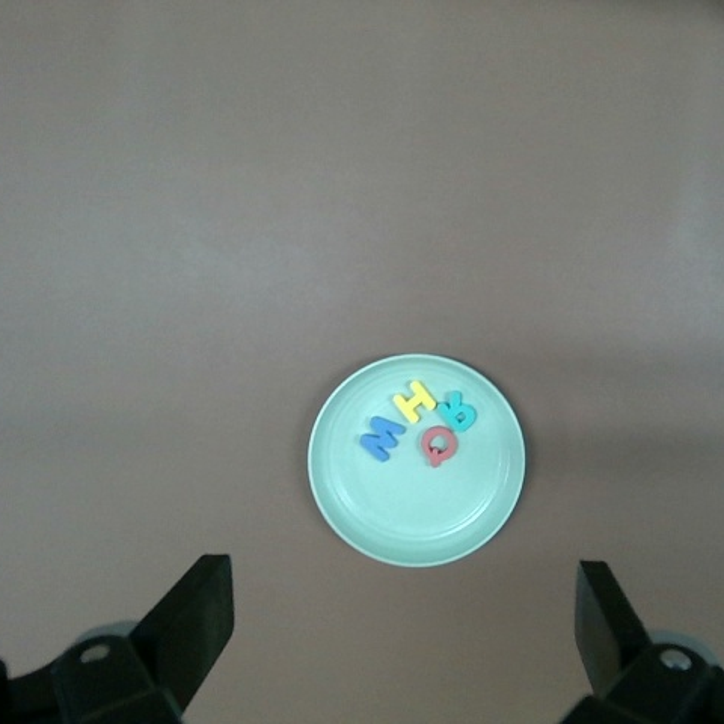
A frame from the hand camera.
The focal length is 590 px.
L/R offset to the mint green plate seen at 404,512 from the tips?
In the left-right direction, the mint green plate seen at 404,512 is displaced from the claw by 26 mm to the left.
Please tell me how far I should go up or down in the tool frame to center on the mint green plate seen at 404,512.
The TCP, moving up or down in the gripper's frame to center on the mint green plate seen at 404,512, needs to go 110 mm down.
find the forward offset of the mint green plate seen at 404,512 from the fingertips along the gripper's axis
The fingertips would draw level with the mint green plate seen at 404,512 after a forward move of 390 mm.
